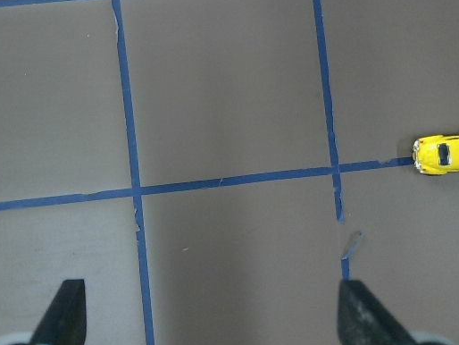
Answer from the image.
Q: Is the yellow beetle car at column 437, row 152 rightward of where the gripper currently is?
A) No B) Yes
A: B
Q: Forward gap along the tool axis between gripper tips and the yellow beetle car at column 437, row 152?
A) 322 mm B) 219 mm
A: A
